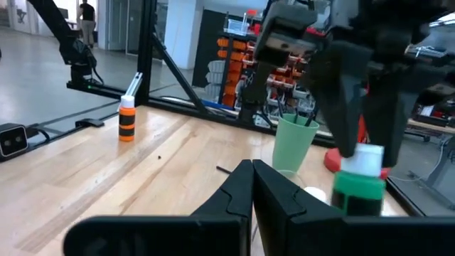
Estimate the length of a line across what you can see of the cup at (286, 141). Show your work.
True span ~ 7.2 cm
Endpoints: (275, 137), (307, 150)
Apparent span = sqrt((307 - 275)**2 + (150 - 137)**2) = 35 px
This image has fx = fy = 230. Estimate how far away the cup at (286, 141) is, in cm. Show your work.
Distance from the camera = focal length * true span / apparent span = 230 * 7.2 / 35 = 47.3 cm
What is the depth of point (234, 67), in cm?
256.7
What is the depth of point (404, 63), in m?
0.179
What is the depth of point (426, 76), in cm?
17.7
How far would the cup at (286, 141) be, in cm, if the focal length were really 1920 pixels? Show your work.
Distance from the camera = focal length * true span / apparent span = 1920 * 7.2 / 35 = 395.0 cm
